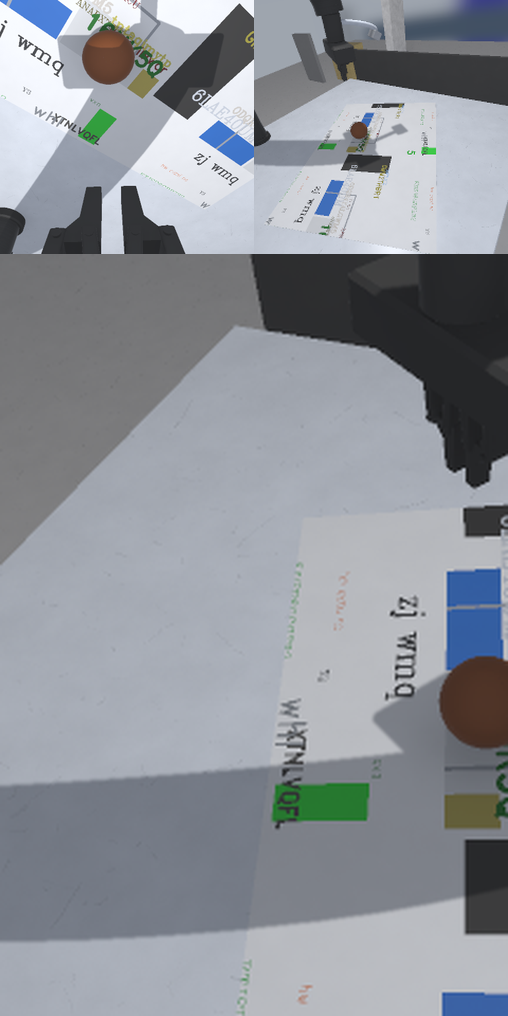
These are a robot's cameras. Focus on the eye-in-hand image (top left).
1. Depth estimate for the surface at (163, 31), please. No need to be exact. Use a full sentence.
The estimated depth of the surface at (163, 31) from the camera is 33 centimetres.
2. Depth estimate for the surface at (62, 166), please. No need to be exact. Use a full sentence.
The estimated depth of the surface at (62, 166) from the camera is 47 centimetres.
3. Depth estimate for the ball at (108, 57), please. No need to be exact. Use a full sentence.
The estimated depth of the ball at (108, 57) from the camera is 28 centimetres.
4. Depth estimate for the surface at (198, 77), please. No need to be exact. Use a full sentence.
The estimated depth of the surface at (198, 77) from the camera is 37 centimetres.
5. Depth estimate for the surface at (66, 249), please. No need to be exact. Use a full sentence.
The estimated depth of the surface at (66, 249) from the camera is 11 centimetres.
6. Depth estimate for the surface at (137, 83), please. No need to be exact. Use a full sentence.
The estimated depth of the surface at (137, 83) from the camera is 37 centimetres.
